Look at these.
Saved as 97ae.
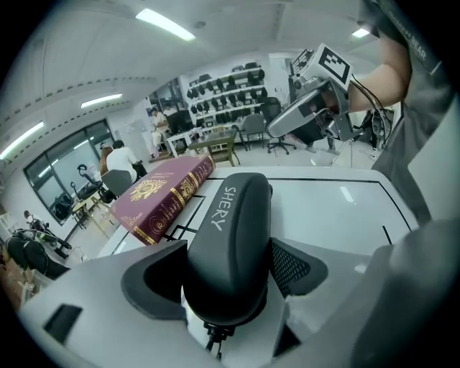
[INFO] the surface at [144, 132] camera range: 3.15 m
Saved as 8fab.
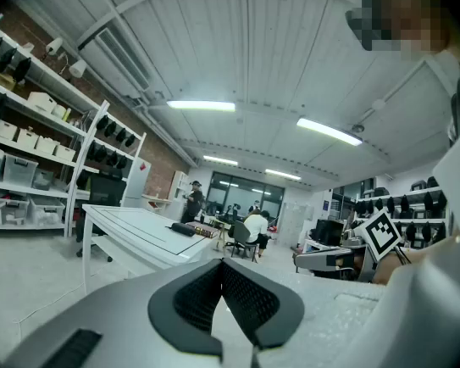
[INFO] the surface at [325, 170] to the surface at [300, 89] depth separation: 1.73 m
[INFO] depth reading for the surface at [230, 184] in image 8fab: 4.16 m
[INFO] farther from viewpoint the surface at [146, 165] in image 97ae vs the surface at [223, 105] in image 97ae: the surface at [146, 165] in image 97ae
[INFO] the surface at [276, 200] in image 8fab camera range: 4.02 m
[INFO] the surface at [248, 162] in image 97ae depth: 1.88 m
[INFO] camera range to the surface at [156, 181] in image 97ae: 0.20 m
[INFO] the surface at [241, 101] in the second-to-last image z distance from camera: 1.98 m
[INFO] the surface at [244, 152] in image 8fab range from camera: 3.68 m
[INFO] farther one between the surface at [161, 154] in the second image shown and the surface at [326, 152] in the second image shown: the surface at [161, 154] in the second image shown
